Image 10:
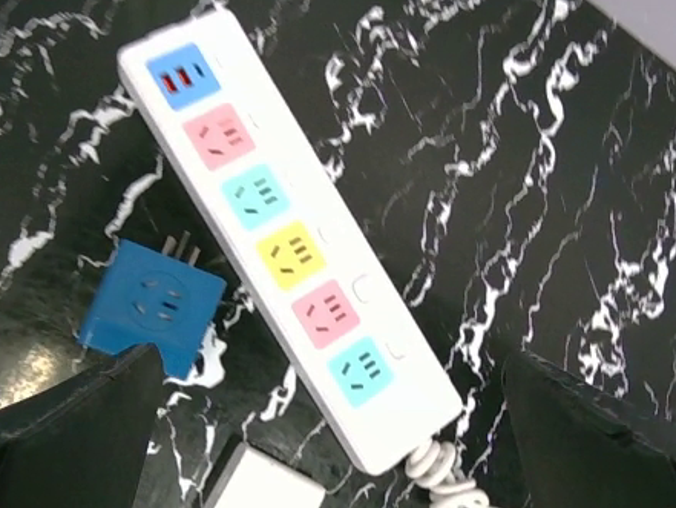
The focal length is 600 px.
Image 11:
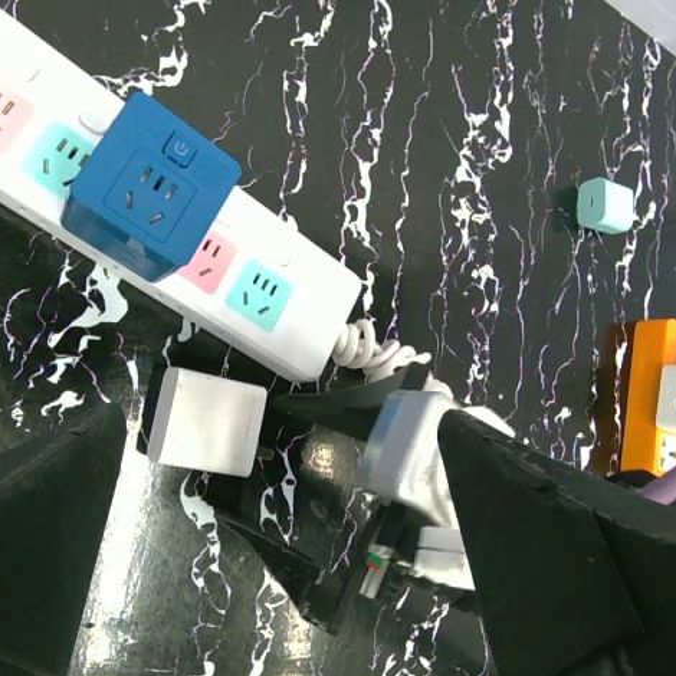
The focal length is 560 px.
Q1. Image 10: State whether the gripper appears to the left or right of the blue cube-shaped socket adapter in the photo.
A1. Right

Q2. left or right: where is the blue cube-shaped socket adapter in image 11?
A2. Left

